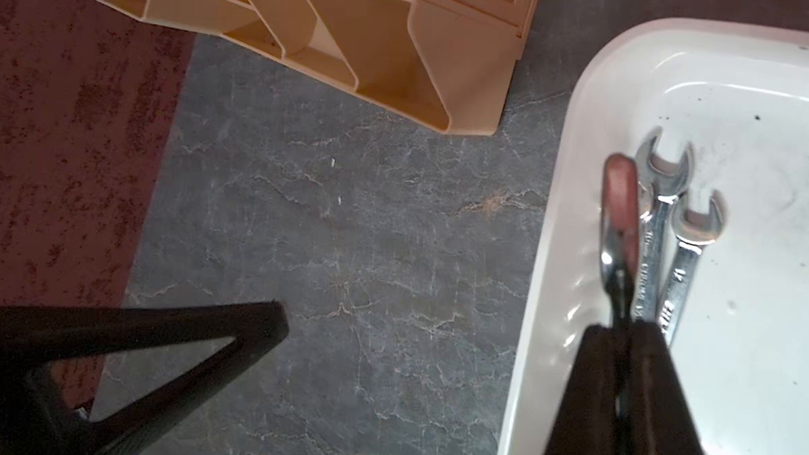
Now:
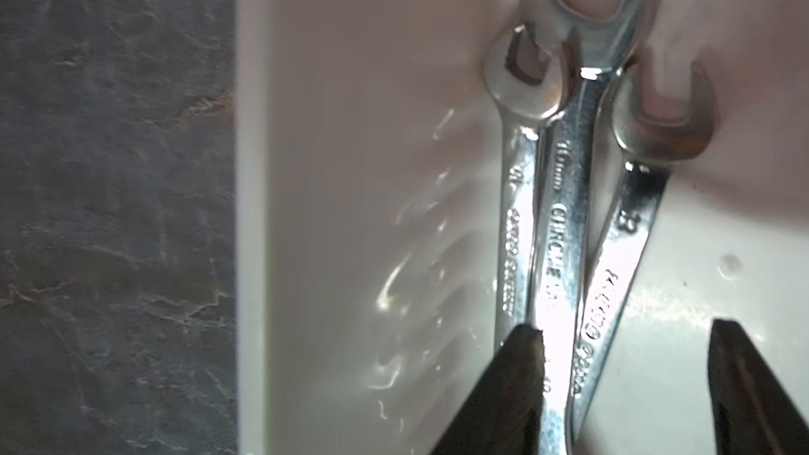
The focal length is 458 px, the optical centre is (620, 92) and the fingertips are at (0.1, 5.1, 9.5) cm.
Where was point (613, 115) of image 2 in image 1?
[673, 220]
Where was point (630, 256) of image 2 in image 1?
[680, 295]
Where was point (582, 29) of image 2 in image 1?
[660, 178]
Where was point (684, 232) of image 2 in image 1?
[707, 285]
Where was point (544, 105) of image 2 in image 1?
[642, 213]
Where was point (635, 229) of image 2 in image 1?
[682, 280]
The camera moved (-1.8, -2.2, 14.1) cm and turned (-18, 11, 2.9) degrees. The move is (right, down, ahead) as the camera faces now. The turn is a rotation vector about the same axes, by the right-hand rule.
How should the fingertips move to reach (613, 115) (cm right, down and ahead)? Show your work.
Same point in image 1: (673, 220)
Lens distortion: small, but non-square pixels can throw off triangulation
Estimated depth ~ 12.0 cm
Right of the camera = (x - centre x) * depth / focal length = (613 - 620) * 12.0 / 458 = -0.2 cm
Down from the camera = (y - centre y) * depth / focal length = (115 - 92) * 12.0 / 458 = 0.6 cm
From the fingertips = (right, down, depth) - fingertips = (-0.2, 0.6, 12.0) - (0.1, 5.1, 9.5) = (-0.3, -4.5, 2.5) cm
Between the fingers? no
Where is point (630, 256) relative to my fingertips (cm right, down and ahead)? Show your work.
Same point in image 1: (680, 295)
Lens distortion: small, but non-square pixels can throw off triangulation
Estimated depth ~ 12.9 cm
Right of the camera ~ 0.3 cm
Down from the camera ~ 4.3 cm
From the fingertips = (right, down, depth) - fingertips = (0.3, 4.3, 12.9) - (0.1, 5.1, 9.5) = (0.2, -0.8, 3.4) cm
Between the fingers? no
